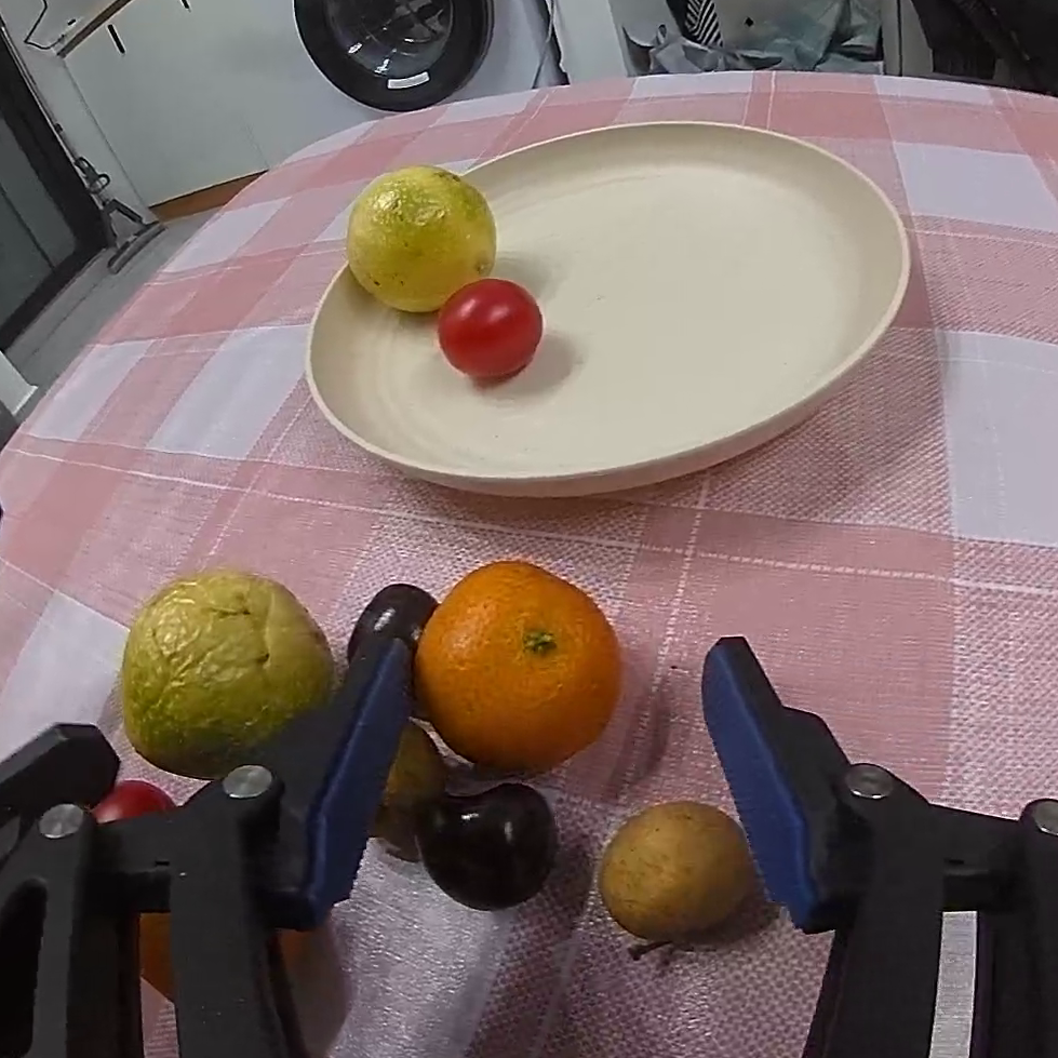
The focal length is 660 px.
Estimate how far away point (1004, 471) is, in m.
0.139
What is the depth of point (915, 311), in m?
0.181
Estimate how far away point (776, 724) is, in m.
0.087
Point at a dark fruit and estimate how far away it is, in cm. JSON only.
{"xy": [489, 848], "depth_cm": 10.2}
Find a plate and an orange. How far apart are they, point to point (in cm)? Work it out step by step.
Plate: pixel (711, 278), depth ≈ 21.0 cm
Orange: pixel (519, 653), depth ≈ 11.2 cm
Difference in the image plane ≈ 11.5 cm
Depth difference = 21.0 - 11.2 = 9.8 cm
Total distance = √(difference in the image plane² + depth difference²) = √(11.5² + 9.8²) = 15.1 cm
